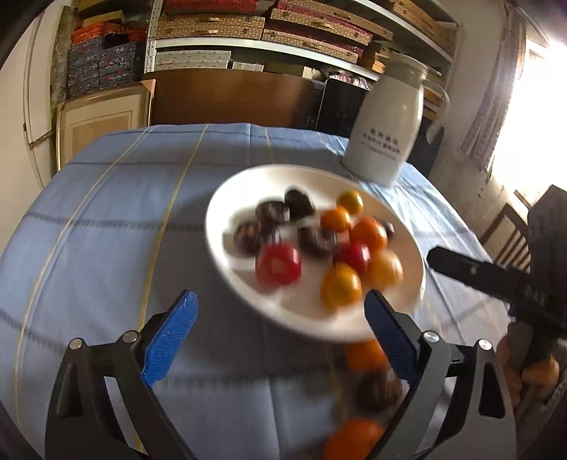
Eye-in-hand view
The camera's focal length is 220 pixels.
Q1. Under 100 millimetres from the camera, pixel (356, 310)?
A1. No

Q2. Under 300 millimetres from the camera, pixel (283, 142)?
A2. No

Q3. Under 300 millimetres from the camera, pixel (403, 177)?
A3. No

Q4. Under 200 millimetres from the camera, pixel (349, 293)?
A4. Yes

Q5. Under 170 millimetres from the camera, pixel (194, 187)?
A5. No

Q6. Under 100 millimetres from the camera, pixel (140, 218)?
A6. No

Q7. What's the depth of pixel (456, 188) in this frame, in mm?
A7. 1145

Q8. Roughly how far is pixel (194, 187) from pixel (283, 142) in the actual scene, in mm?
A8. 287

